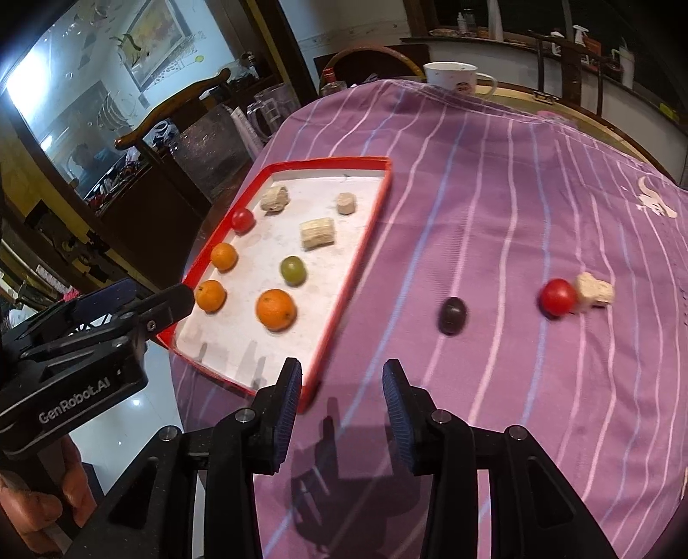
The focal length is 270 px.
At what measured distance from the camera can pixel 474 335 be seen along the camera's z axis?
188 millimetres

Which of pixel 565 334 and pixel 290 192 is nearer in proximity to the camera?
pixel 565 334

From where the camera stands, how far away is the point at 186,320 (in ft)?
0.94

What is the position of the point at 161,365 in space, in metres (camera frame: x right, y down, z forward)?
(-1.082, 0.418, 1.305)

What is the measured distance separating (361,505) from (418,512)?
0.135 feet

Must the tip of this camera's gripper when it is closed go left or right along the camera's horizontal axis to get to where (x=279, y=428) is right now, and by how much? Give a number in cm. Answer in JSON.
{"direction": "left", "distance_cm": 2.0}

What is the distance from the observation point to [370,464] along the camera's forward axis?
0.530 feet

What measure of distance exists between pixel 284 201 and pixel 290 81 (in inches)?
63.39

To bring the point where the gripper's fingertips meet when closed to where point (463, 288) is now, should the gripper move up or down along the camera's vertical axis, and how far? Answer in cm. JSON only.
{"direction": "up", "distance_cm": 4.4}

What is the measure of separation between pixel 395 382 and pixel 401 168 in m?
0.29

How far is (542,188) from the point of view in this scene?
24.0 cm

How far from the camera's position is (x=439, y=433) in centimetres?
6.9

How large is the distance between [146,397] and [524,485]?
1.79 m

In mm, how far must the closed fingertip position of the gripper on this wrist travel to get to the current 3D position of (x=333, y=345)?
89

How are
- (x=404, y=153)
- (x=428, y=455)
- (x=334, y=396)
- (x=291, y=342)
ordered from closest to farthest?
(x=428, y=455) < (x=334, y=396) < (x=291, y=342) < (x=404, y=153)

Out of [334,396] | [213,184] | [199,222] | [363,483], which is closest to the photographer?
[363,483]

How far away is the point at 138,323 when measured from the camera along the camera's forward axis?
92 millimetres

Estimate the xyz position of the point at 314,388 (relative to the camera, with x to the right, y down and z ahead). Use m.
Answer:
(-0.020, 0.074, 0.203)

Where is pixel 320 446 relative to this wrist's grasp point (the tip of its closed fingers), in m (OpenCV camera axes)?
(-0.015, 0.078, 0.048)

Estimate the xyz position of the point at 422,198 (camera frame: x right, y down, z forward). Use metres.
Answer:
(0.094, -0.111, 0.277)

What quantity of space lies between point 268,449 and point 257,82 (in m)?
1.61

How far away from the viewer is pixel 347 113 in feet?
1.26

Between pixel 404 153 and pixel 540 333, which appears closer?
pixel 540 333

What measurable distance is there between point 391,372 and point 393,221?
0.671ft

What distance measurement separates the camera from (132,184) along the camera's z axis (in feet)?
2.47

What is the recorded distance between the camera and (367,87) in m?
0.36

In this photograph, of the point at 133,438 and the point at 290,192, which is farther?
the point at 133,438
